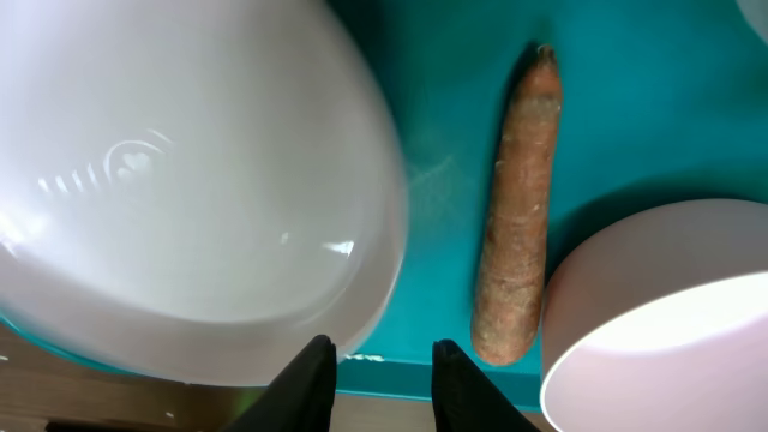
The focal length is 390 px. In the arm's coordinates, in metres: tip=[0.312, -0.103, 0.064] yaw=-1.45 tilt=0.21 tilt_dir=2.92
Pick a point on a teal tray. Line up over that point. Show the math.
Teal tray: pixel (663, 143)
Going straight down, the gripper lands at: (395, 202)
Offset right in the image ≈ 0.089 m
Offset up in the image ≈ 0.026 m
Image right, in the arm's axes = (cos(yaw), sin(yaw)) = (cos(-1.45), sin(-1.45)) = (0.121, -0.993)
Image up, in the arm's axes = (-sin(yaw), cos(yaw)) = (0.993, 0.121)
Move = offset right × image right + offset up × image up = 0.089 × (0.121, -0.993) + 0.026 × (0.993, 0.121) = (0.037, -0.085) m
New position = tip + move = (0.312, -0.103) + (0.037, -0.085) = (0.349, -0.188) m
Length of the move = √(0.037² + (-0.085)²) = 0.093 m
Lined up before moving (within 0.02 m)? 0.093 ≥ 0.02, so no
